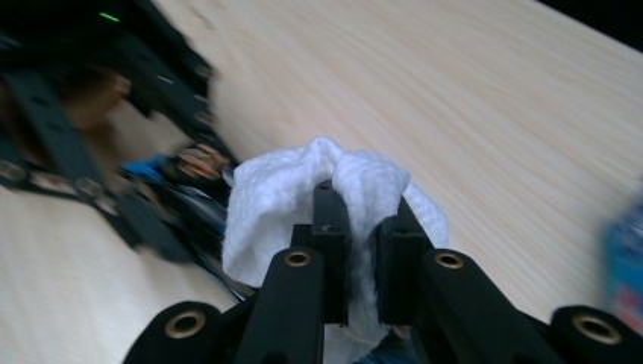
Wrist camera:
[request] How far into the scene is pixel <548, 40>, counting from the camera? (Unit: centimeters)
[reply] 33.0
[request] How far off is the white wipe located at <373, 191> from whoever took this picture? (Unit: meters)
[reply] 0.083
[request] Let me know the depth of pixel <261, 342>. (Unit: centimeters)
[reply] 4.8
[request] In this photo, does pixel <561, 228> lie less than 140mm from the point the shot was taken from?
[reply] no
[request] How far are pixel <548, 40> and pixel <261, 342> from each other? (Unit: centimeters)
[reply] 40.5
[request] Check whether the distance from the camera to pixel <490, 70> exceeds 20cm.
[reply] yes
